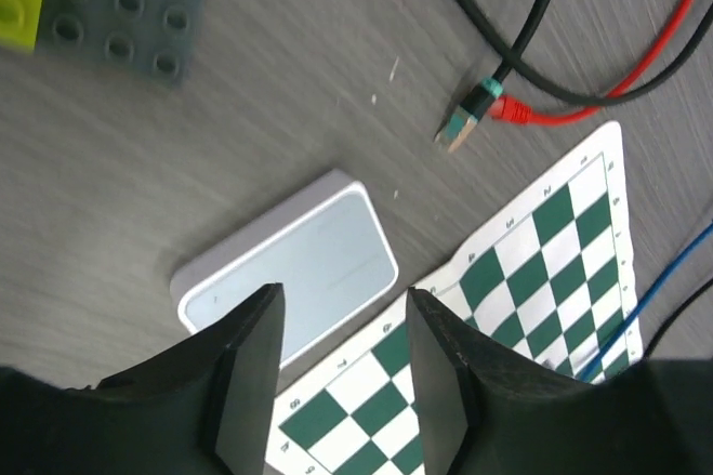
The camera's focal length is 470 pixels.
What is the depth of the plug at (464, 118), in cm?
23.5
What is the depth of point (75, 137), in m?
0.178
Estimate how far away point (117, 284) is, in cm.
20.8
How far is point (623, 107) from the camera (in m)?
0.334
